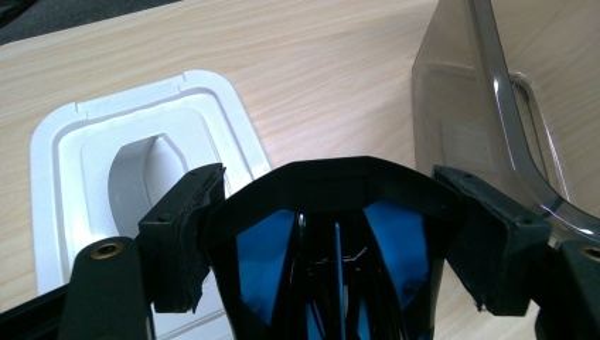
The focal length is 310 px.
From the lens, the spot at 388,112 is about 28.4 cm away.
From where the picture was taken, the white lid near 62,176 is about 24.1 cm away.
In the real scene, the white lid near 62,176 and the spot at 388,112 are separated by 27.9 cm, point to point.
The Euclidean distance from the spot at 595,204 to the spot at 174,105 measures 37.1 cm.
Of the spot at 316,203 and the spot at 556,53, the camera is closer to the spot at 316,203.
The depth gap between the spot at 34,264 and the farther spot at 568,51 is 7.2 cm.
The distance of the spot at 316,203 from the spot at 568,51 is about 34.5 cm.
